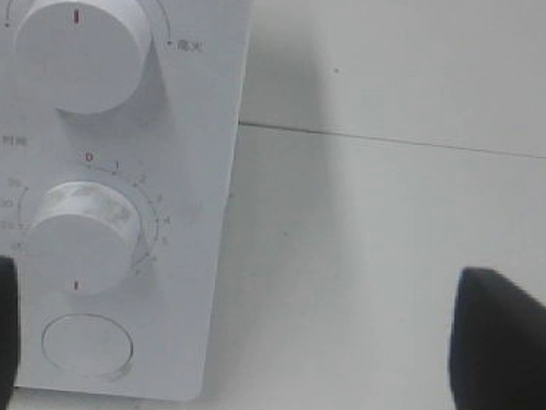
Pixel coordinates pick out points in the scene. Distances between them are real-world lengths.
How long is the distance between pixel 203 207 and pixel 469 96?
39.7 centimetres

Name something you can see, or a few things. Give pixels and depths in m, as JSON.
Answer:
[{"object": "knobs", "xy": [77, 46], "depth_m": 0.199}]

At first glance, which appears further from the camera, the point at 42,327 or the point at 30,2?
the point at 42,327

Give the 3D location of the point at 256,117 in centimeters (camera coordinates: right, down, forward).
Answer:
(-1.2, -6.2, 52.7)

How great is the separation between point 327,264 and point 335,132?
0.137 metres

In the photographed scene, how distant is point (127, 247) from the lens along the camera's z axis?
0.247 meters

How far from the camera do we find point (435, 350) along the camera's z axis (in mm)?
389

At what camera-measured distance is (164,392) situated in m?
0.315

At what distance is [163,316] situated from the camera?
0.944 feet

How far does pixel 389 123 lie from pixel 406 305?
0.181m

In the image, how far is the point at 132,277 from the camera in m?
0.274

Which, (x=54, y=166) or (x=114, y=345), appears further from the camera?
(x=114, y=345)

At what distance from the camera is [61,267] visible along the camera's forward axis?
25.0 centimetres

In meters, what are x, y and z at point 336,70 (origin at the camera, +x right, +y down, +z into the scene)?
(0.052, -0.110, 0.598)

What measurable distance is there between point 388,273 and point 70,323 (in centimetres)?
19.9

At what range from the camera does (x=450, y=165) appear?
52.2cm

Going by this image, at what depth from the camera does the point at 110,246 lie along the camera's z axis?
246 millimetres

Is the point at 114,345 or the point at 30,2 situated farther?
the point at 114,345
